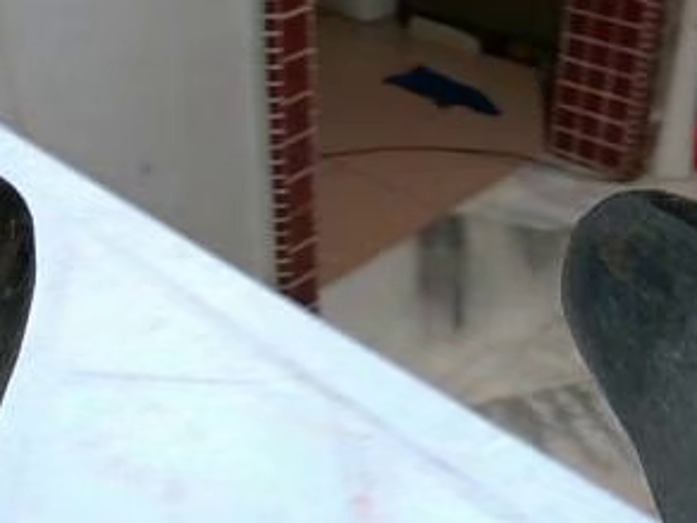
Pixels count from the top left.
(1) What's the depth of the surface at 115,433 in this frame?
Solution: It's about 32.6 cm away.
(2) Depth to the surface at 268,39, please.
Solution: I'd say 99.7 cm.
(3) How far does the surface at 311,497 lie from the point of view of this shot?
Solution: Close to 30.5 cm.
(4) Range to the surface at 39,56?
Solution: Maybe 82.6 cm.
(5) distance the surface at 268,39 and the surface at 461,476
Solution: roughly 75.5 cm
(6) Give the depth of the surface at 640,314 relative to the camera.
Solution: About 9.4 cm from the camera.
